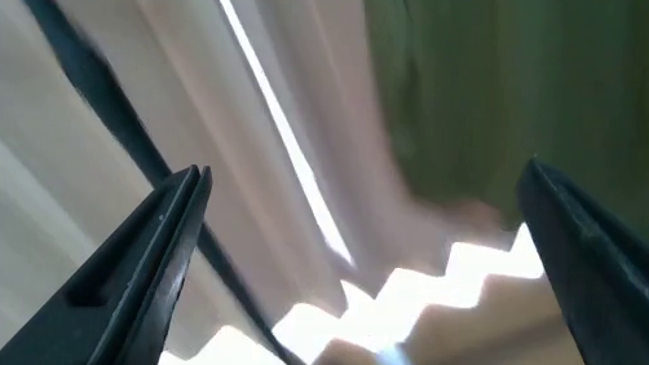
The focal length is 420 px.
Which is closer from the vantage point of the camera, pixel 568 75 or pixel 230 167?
pixel 568 75

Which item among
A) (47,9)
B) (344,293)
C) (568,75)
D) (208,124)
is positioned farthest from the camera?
(344,293)

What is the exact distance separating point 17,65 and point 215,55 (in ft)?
0.759

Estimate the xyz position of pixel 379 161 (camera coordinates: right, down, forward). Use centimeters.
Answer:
(9.0, -3.6, 69.2)

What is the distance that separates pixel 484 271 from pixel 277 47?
0.650m

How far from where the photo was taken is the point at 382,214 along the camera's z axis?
75.3 cm

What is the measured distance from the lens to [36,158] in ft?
1.881

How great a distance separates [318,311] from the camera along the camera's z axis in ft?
2.895

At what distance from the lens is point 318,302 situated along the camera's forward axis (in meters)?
0.862

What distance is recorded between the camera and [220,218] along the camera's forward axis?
0.692 m

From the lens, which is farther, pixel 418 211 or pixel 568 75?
pixel 418 211

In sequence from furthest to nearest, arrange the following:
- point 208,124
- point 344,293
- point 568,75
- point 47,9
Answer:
point 344,293, point 208,124, point 568,75, point 47,9

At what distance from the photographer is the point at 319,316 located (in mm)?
891

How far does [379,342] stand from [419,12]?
2.189ft

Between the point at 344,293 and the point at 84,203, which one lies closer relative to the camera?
the point at 84,203

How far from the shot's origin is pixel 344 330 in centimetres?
91.7

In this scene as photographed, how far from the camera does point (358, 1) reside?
55.1 centimetres

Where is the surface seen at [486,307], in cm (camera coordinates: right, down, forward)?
(34.5, 26.5, 88.2)

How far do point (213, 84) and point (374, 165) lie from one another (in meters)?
0.279

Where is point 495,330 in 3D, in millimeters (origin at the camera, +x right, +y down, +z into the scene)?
(349, 302, 842)

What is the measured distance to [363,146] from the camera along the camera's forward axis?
669mm

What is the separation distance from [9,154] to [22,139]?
0.032 m

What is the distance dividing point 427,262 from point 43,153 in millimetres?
682
